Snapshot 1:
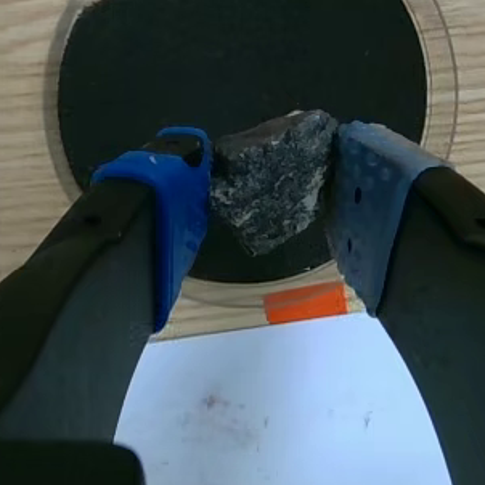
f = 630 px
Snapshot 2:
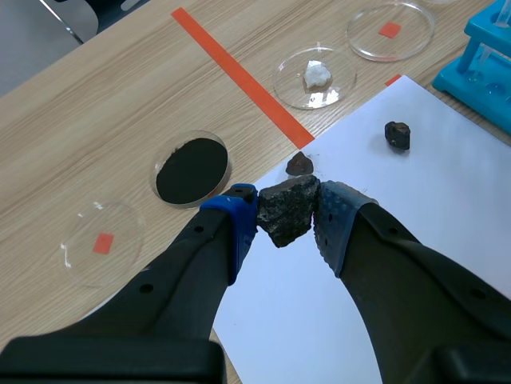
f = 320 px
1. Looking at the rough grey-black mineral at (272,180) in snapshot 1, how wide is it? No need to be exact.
2 cm.
